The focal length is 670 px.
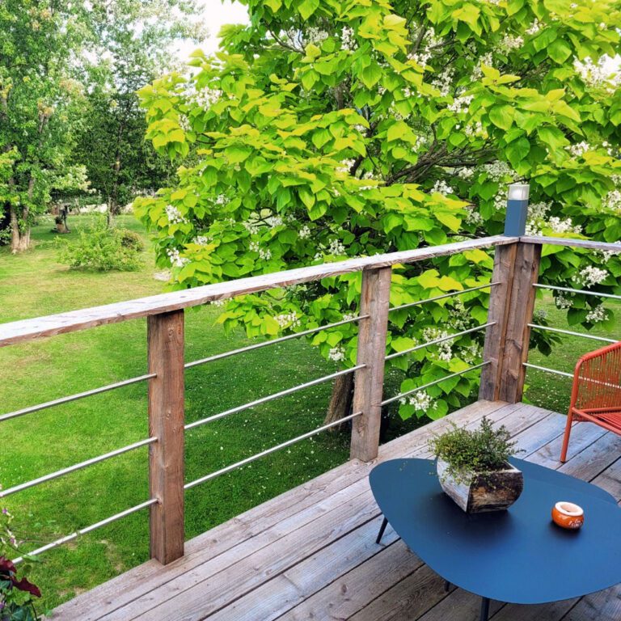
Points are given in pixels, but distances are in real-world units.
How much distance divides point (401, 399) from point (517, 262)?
6.75 feet

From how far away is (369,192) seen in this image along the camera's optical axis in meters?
4.74

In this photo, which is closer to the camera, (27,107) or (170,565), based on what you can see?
(170,565)

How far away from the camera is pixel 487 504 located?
208cm

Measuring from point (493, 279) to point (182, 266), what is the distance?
2653 millimetres

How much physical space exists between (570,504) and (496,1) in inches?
169

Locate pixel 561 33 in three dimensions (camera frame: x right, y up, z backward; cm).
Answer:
(171, 189, -455)

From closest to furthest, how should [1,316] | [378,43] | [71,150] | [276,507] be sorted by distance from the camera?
[276,507], [378,43], [1,316], [71,150]

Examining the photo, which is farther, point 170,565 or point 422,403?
point 422,403

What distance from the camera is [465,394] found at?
4.66m

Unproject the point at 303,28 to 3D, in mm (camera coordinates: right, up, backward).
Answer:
(-61, 2511, -5934)

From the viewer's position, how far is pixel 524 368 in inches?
150

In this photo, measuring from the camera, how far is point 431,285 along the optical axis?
4137 mm

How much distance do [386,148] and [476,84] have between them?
77cm

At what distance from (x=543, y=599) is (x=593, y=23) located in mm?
4044

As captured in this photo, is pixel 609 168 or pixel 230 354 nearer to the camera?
pixel 230 354

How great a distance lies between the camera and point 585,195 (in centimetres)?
443

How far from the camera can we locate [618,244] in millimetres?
3191

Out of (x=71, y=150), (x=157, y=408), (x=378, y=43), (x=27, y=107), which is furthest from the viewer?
(x=71, y=150)

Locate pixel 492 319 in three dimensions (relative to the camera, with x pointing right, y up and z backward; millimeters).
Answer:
(1020, -52, -3742)

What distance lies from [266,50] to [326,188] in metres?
2.18

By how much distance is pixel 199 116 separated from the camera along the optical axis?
5297 millimetres

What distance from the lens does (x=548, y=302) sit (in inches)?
546
